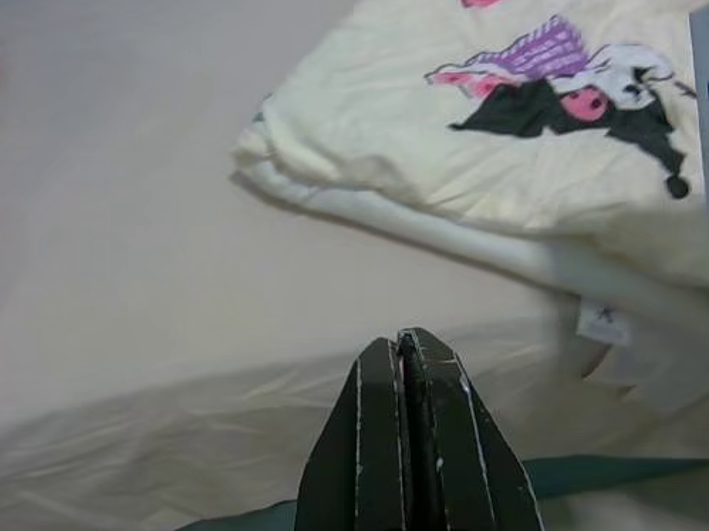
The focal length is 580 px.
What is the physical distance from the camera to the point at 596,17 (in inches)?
25.38

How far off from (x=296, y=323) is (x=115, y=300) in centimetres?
17.7

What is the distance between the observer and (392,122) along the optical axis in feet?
1.696

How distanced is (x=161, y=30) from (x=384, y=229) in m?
0.555

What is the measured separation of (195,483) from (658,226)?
0.464 metres

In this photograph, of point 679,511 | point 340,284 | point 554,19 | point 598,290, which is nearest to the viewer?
point 598,290

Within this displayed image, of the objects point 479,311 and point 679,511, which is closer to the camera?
point 479,311

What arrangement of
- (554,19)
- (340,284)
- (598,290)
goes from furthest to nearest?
(554,19) > (340,284) > (598,290)

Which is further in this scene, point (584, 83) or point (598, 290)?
point (584, 83)

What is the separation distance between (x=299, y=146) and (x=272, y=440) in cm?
26.0

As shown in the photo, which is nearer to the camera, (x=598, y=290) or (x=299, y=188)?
(x=598, y=290)

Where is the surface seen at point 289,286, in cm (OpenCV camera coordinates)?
(-5.5, 1.9, 50.6)

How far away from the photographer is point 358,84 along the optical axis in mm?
566

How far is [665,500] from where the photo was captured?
0.812m

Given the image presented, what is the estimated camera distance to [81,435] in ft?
1.604

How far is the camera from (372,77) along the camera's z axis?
0.577m

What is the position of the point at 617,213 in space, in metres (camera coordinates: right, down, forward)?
(0.197, -0.038, 0.438)

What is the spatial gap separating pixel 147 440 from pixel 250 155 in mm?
268

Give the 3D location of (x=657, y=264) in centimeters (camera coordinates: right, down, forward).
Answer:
(22.4, 0.0, 43.0)

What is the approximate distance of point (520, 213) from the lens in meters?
0.454

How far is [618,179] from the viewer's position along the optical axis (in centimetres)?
45.5

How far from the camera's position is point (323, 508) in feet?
0.229
